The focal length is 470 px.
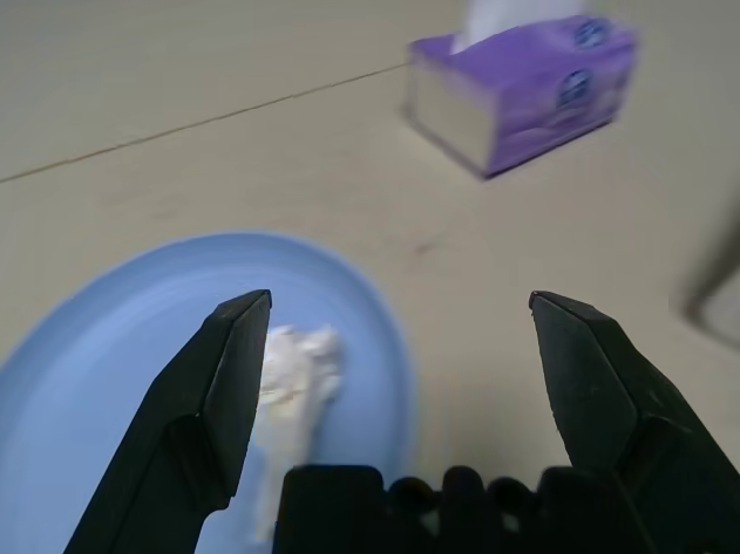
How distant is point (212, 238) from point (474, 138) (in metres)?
0.17

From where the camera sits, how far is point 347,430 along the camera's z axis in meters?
0.18

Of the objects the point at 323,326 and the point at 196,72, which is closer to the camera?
the point at 323,326

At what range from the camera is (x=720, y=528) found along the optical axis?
6.3cm

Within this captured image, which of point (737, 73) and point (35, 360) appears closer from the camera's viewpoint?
point (35, 360)

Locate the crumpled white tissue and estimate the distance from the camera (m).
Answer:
(296, 374), 0.167 m

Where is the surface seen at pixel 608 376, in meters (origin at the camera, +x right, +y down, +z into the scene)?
(0.045, 0.019, 0.086)

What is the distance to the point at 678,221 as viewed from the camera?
262 millimetres

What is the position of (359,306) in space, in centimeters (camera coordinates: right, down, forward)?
(-0.5, 1.3, 21.2)

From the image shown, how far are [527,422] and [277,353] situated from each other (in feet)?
0.36

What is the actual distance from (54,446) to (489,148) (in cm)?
27.7

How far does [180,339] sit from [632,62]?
1.058ft

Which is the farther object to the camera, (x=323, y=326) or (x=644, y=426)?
(x=323, y=326)

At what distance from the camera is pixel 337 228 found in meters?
0.29

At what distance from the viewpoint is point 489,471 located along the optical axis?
0.18m

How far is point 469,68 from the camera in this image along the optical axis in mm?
275

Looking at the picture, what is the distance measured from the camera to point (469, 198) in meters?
0.29

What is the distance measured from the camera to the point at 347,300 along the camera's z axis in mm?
216
